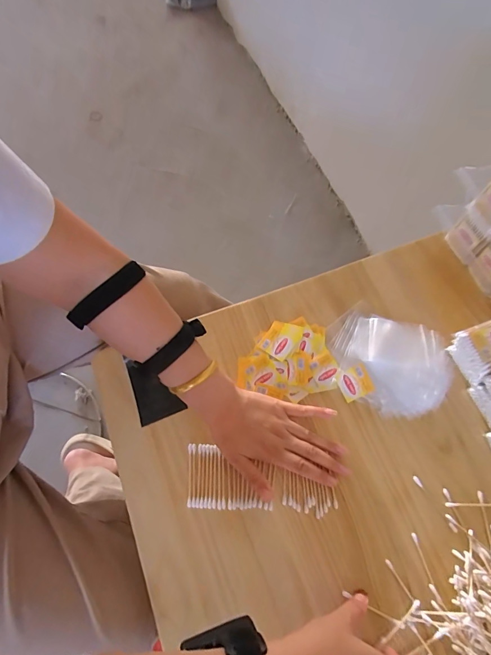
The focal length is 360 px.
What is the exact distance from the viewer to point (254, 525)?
0.431 m

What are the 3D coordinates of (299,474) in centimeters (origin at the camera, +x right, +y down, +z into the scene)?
(6.6, 17.8, 43.6)

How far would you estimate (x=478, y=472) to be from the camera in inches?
17.65

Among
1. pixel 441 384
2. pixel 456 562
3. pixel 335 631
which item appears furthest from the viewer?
pixel 441 384

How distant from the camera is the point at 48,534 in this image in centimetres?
42.3

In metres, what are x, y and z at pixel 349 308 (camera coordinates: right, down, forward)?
(0.153, -0.028, 0.528)

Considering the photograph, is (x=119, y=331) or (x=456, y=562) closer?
(x=119, y=331)

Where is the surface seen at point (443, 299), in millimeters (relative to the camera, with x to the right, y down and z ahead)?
(304, -43, 550)

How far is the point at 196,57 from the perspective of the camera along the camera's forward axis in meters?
1.497

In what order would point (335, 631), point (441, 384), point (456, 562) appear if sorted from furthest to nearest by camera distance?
point (441, 384) > point (456, 562) > point (335, 631)

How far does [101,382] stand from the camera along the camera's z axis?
1.602 feet

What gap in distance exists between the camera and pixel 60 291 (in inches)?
13.25

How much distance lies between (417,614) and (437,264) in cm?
46.1

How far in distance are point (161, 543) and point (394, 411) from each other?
0.332m

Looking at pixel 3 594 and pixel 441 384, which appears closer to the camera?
pixel 3 594

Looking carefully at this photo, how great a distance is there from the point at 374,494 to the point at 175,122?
147.7 cm

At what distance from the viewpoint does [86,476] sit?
0.695 m

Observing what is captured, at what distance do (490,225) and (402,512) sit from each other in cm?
38.7

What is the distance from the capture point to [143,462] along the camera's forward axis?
1.492 ft

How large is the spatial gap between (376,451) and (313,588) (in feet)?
0.570

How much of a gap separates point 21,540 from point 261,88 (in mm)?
1573

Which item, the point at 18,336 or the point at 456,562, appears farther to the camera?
the point at 18,336

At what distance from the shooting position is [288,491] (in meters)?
0.438
